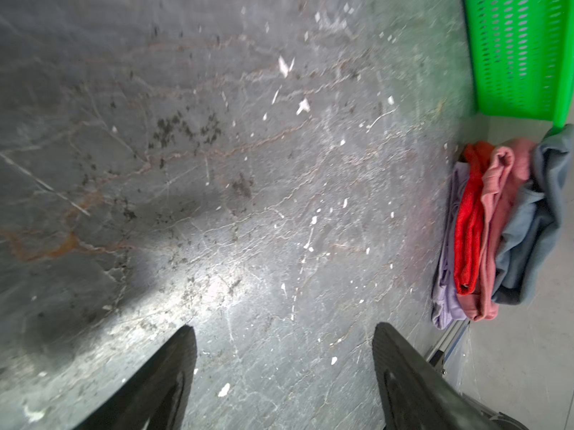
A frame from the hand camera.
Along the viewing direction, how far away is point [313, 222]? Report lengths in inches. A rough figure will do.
about 7 inches
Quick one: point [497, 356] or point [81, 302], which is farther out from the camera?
point [497, 356]
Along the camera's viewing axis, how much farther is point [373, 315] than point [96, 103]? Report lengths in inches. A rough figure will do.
about 7 inches
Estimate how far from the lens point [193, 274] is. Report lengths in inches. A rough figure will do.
about 5 inches
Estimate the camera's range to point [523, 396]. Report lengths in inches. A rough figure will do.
about 22 inches
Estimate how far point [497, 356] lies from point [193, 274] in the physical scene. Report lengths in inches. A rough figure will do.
about 30 inches
